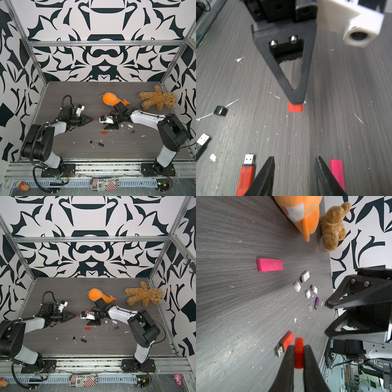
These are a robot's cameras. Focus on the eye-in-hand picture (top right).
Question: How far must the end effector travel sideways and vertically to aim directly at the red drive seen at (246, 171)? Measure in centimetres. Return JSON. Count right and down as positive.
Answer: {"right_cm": -7.6, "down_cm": 7.5}

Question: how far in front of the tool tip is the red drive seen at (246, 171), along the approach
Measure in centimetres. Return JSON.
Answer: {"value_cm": 3.8}

